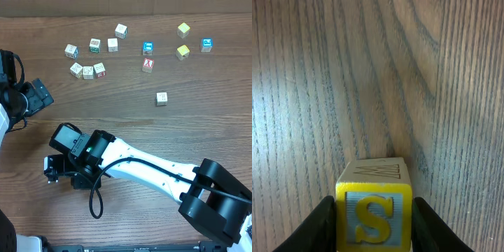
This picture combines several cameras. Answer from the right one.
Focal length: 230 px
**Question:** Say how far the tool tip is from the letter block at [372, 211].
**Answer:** 0.012 m

